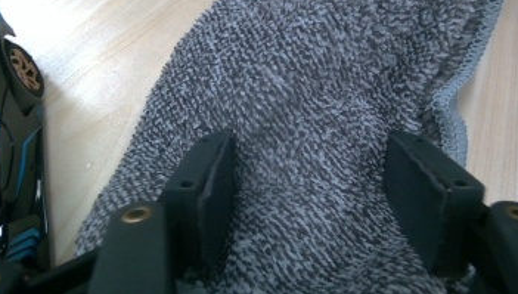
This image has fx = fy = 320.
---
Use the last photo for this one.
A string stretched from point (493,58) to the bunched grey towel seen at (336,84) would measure 3.8 in.
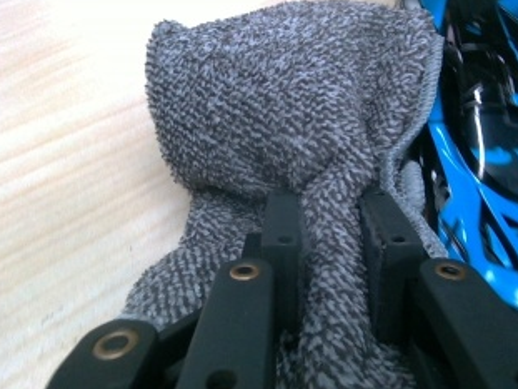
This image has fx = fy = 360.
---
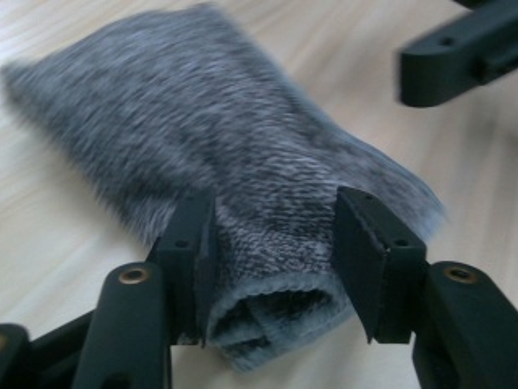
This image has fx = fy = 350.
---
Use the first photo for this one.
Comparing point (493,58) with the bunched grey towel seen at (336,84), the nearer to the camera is the bunched grey towel seen at (336,84).
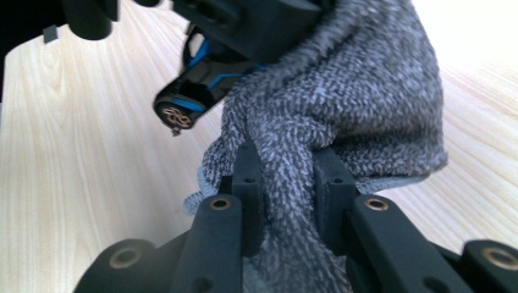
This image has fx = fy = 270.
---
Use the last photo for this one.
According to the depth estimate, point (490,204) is 6.7 in from the camera.
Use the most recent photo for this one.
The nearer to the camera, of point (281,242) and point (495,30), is point (281,242).
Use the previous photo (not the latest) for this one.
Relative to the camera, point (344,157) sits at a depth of 4.3 in.
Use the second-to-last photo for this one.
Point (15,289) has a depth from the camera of 4.2 in.
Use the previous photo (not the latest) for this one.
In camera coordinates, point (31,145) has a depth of 5.3 in.
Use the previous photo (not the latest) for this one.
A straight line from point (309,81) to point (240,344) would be 5.9 in long.
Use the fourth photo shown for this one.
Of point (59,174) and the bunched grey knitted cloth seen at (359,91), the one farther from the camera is point (59,174).
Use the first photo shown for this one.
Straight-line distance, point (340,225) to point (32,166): 4.0 in.
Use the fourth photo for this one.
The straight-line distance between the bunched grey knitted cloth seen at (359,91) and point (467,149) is 6.4 in.
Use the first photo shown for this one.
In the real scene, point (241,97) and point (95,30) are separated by 3.9 in, point to point.
